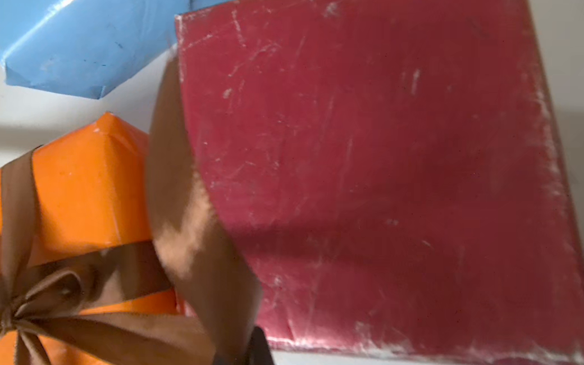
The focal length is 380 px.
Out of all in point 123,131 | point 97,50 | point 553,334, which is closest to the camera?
point 553,334

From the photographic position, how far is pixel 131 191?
0.163 meters

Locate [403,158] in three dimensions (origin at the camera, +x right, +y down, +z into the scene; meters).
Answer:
(0.037, -0.009, 0.135)

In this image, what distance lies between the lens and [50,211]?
0.539 ft

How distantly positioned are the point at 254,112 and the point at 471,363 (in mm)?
103

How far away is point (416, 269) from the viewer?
13.2 cm

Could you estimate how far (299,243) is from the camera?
0.141m

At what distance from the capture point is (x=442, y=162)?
0.132 m

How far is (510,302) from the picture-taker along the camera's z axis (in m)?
0.126

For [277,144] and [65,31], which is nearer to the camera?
[277,144]

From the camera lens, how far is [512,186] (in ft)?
0.417

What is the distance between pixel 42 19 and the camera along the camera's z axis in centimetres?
17.4

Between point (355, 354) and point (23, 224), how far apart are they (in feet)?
0.502

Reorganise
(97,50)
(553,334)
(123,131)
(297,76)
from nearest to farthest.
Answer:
(553,334) < (297,76) < (123,131) < (97,50)

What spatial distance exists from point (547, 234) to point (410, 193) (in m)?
0.037

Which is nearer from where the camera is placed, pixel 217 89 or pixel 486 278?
pixel 486 278

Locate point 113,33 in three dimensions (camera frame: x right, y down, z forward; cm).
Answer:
(-10.3, -8.0, 19.7)

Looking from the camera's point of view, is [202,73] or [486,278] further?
[202,73]

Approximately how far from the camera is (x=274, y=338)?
14.1 cm

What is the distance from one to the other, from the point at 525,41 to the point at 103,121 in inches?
6.54

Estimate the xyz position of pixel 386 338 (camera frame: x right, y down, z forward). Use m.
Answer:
(0.029, 0.045, 0.132)

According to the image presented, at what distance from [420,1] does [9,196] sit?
0.643ft

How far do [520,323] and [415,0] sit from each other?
0.100 meters
